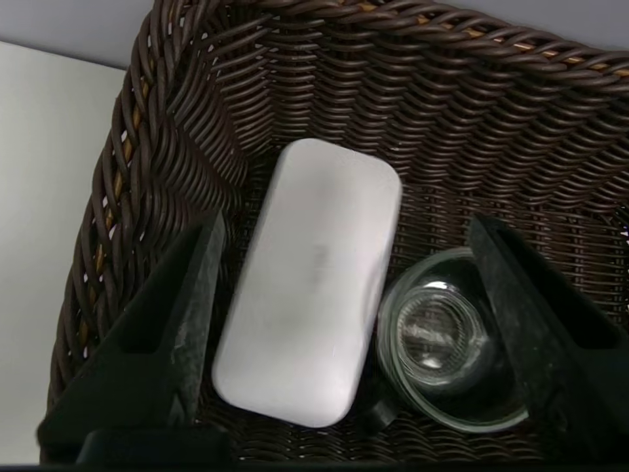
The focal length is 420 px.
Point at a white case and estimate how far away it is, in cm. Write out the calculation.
Position in the image: (314, 282)
Opposite edges: (272, 416), (351, 150)
Apparent span = √((351 − 272)² + (416 − 150)²) = 277 px
True span ≈ 13.2 cm
Depth = focal length × true span ÷ apparent span = 420 × 13.2 ÷ 277 = 20.0 cm
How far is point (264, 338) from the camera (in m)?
0.190
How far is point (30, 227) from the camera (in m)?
0.229
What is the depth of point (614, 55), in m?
0.159
